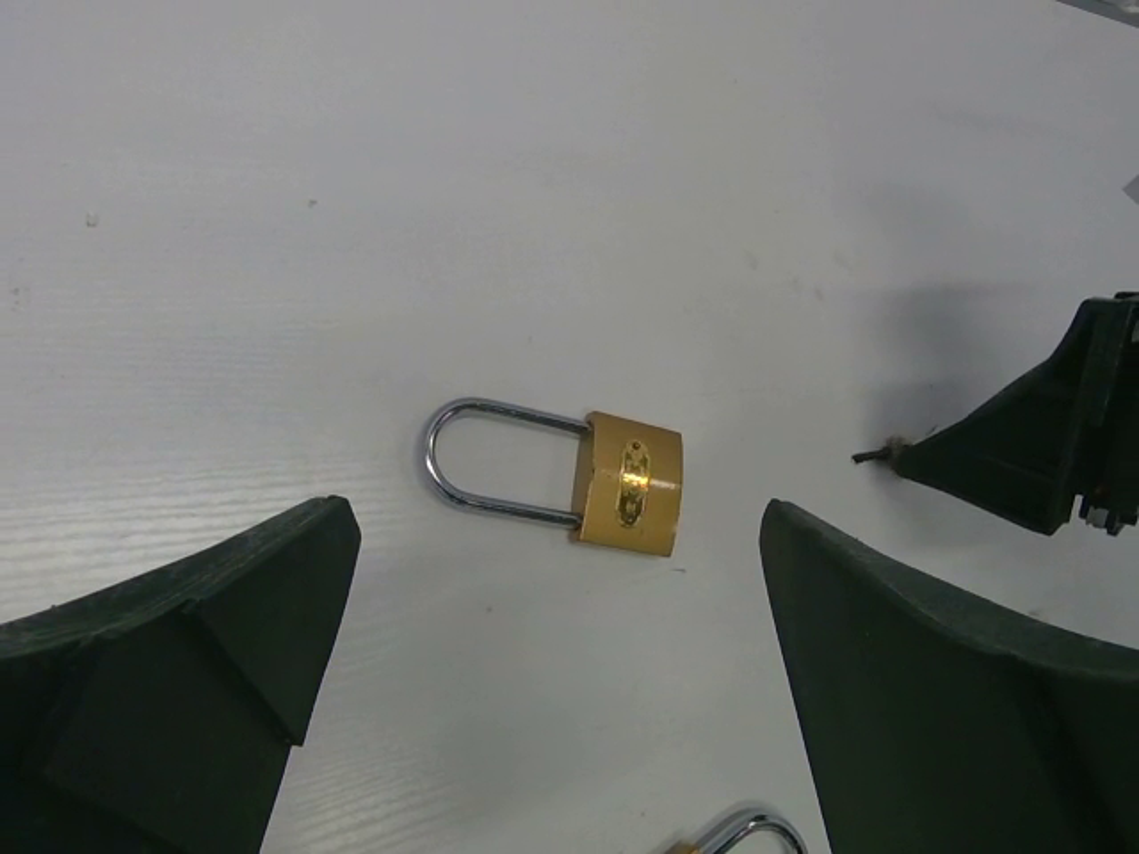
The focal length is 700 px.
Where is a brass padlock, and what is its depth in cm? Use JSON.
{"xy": [630, 461], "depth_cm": 29.7}
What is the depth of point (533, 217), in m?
0.318
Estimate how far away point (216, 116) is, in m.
0.267
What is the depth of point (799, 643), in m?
0.123
